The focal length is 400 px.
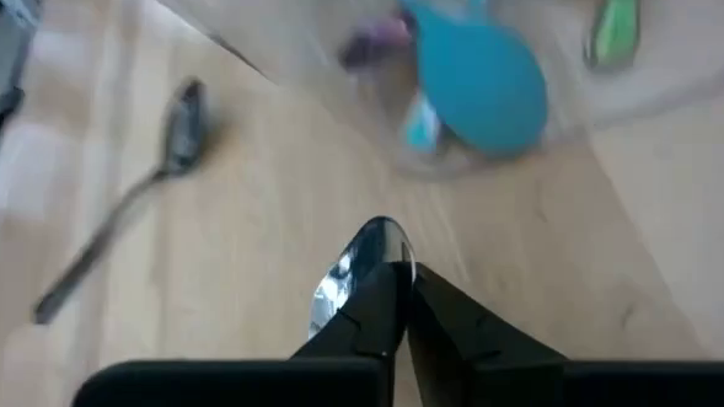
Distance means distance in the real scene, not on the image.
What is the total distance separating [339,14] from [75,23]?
1.061ft

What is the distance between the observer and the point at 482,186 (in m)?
0.13

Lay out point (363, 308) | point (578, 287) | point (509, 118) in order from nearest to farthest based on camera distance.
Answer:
point (363, 308) → point (578, 287) → point (509, 118)

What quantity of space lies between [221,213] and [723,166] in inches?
7.06

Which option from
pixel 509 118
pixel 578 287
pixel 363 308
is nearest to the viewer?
pixel 363 308

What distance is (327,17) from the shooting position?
19.9 cm

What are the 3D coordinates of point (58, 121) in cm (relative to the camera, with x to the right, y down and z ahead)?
(-24.3, -6.6, 31.1)

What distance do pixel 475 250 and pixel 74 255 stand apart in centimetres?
23.2

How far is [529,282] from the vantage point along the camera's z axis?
113mm

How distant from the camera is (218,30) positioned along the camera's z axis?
0.25m

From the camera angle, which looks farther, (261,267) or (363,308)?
(261,267)

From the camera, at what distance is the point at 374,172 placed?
152mm

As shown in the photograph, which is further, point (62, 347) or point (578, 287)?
point (62, 347)

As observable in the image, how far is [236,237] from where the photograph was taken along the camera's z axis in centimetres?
17.4

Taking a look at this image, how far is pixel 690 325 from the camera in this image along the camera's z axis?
0.09 m

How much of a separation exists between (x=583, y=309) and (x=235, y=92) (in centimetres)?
18.9

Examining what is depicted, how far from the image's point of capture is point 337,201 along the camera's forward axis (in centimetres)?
15.5

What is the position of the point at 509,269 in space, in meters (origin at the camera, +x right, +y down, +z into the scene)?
(0.044, 0.020, 0.117)

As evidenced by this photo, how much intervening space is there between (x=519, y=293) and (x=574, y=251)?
0.76 inches

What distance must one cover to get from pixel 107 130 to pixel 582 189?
286 millimetres

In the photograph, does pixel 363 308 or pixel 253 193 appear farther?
pixel 253 193

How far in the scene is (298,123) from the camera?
0.594ft

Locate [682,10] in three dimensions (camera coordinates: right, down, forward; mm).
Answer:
(98, -59, 120)
